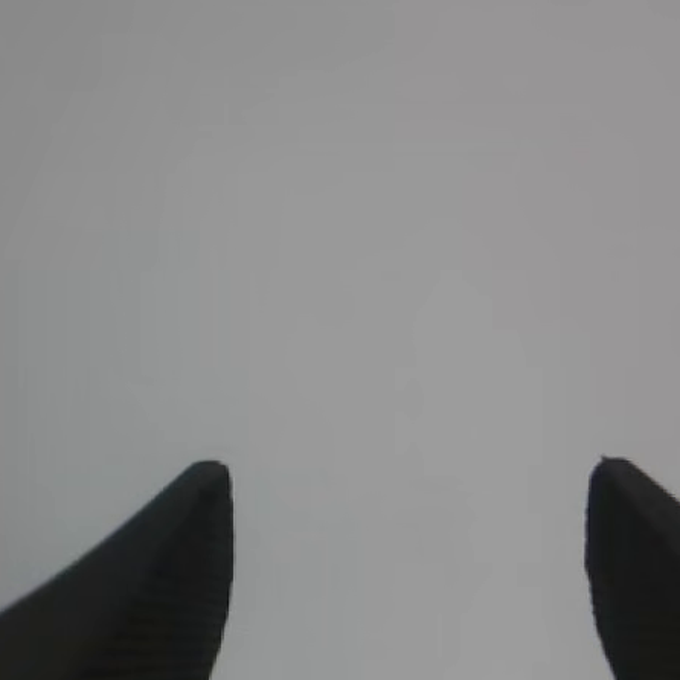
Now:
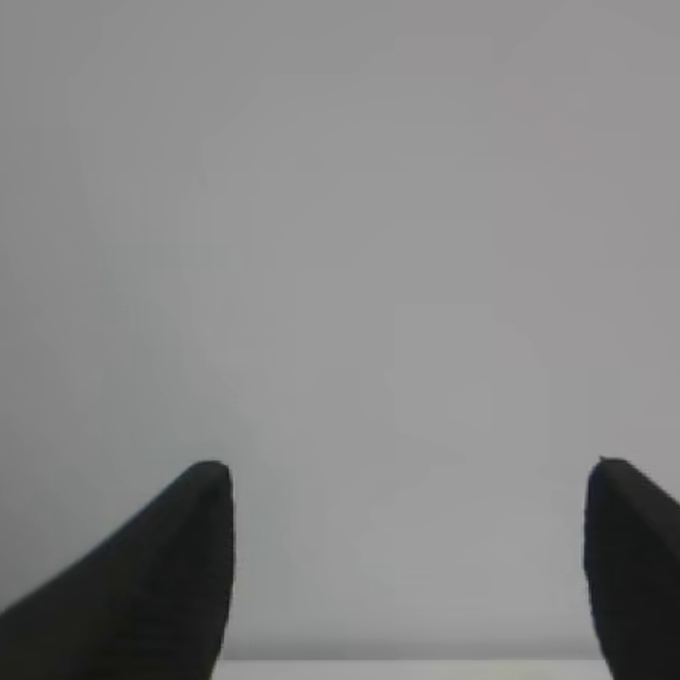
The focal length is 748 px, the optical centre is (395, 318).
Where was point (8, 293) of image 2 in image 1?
out of view
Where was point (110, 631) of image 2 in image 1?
on the gripper
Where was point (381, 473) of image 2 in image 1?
hidden
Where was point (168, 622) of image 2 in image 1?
on the gripper
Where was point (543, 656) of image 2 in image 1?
out of view
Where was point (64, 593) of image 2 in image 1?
on the gripper
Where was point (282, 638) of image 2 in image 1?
out of view
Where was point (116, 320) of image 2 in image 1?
out of view
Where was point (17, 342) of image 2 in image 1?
out of view
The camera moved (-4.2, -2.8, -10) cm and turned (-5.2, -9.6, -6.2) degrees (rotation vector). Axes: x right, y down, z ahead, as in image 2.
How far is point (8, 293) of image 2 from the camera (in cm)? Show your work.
In image 1: out of view, so can't triangulate
Estimated depth ≈ 59.6 cm
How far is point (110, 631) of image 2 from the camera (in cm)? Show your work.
In image 1: it moves with the camera, so can't triangulate
Estimated depth ≈ 7.4 cm
